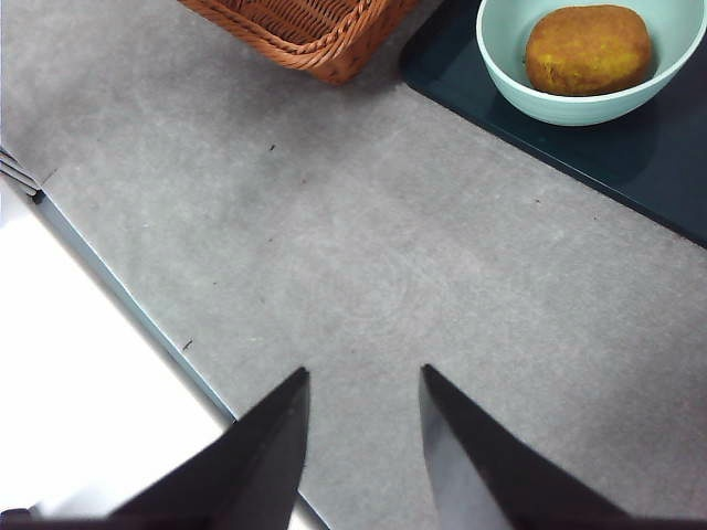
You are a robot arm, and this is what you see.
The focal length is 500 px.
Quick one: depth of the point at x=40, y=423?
About 0.347m from the camera.
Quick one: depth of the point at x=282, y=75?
About 0.406m from the camera.
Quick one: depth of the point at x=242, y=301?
About 0.342m from the camera.
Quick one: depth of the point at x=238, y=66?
About 0.423m from the camera.
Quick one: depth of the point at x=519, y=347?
About 0.284m from the camera.
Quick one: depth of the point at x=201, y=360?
About 0.334m from the camera.
